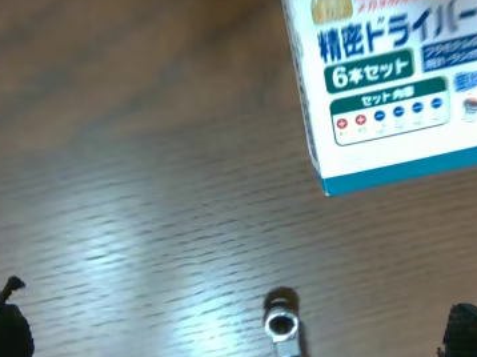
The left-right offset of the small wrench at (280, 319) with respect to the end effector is 0.02 m right.
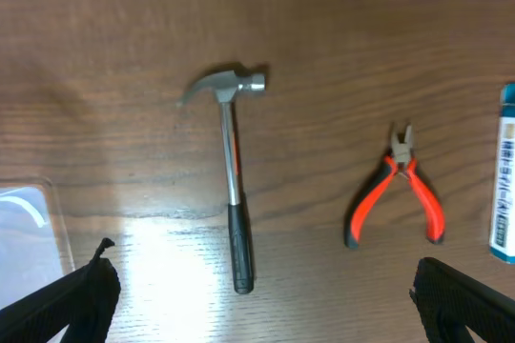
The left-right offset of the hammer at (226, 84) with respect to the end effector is 0.03 m left.
